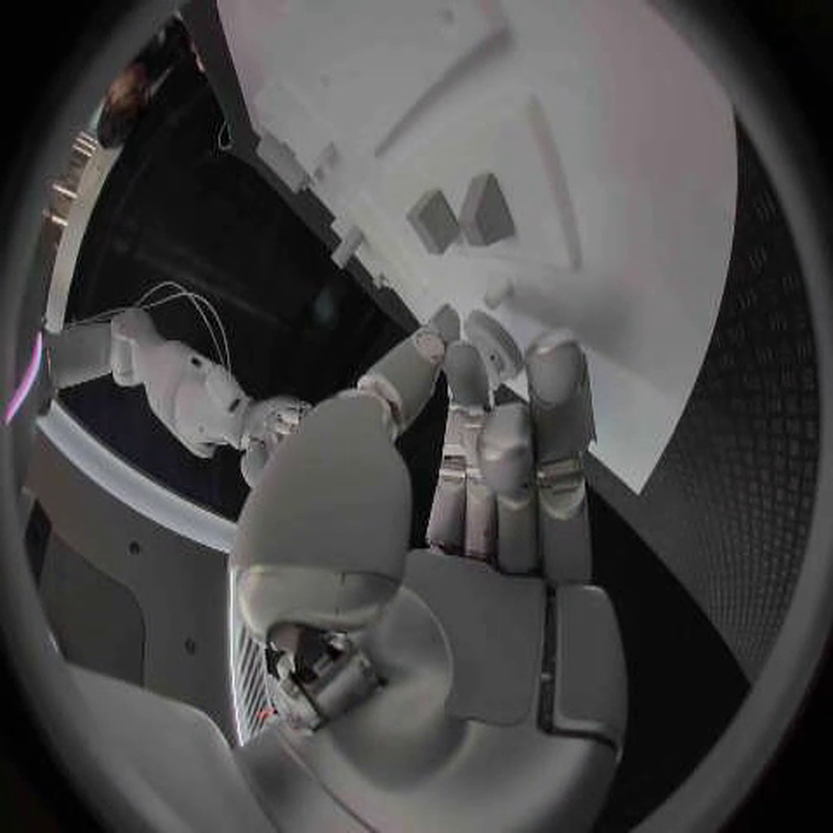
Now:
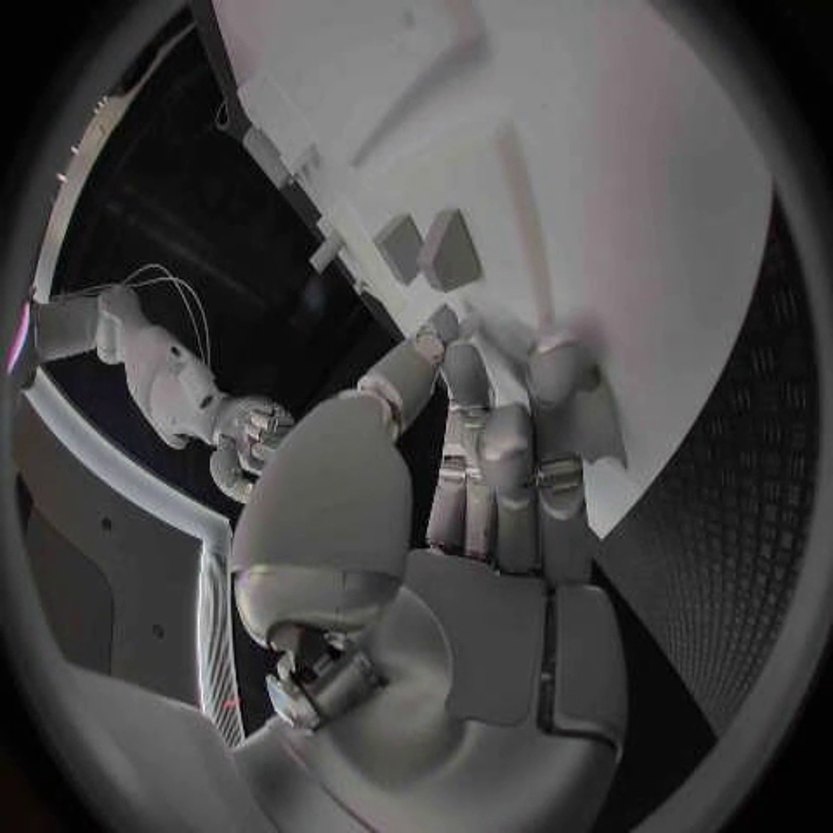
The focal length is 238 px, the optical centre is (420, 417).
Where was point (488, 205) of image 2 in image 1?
[518, 166]
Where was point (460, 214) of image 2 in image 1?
[493, 177]
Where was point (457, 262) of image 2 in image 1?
[495, 218]
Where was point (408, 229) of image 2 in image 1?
[440, 202]
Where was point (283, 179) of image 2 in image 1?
[299, 183]
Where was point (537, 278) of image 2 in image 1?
[563, 223]
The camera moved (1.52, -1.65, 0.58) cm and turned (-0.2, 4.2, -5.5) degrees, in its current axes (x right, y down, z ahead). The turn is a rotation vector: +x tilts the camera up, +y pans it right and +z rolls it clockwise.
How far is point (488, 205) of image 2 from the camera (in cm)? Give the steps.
In image 1: (518, 166)
Lens distortion: too large to triangulate
Depth by eye ≈ 5.2 cm
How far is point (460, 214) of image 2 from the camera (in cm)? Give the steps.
In image 1: (493, 177)
Lens distortion: too large to triangulate
Depth by eye ≈ 6.3 cm
